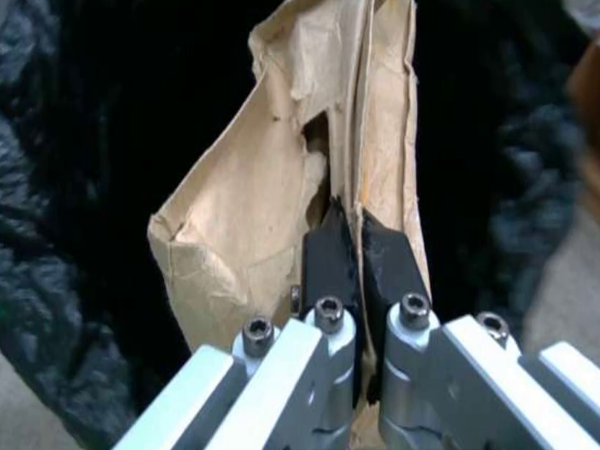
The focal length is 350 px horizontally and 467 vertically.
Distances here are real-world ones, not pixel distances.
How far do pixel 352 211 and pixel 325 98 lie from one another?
5.0 cm

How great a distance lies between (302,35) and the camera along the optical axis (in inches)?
6.66

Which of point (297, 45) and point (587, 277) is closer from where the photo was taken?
point (297, 45)

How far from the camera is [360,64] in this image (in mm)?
139

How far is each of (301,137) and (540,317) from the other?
71.0 centimetres

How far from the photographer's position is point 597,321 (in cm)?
71.1

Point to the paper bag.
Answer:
(259, 208)

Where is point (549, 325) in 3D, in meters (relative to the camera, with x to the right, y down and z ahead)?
(0.489, 0.148, 0.664)

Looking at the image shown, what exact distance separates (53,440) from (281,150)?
38.0cm

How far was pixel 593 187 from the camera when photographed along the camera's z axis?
94.7 centimetres

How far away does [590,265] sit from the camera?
32.47 inches

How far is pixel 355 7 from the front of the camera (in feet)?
0.48

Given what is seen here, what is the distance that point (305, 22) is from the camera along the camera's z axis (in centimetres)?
16.9

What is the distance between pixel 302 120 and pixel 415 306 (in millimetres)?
94

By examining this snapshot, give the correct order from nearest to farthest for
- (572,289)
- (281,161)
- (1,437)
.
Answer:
(281,161) < (1,437) < (572,289)

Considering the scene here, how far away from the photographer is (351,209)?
0.13 meters

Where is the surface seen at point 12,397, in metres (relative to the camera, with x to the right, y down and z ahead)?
(-0.308, 0.139, 0.393)

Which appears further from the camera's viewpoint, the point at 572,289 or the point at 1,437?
the point at 572,289
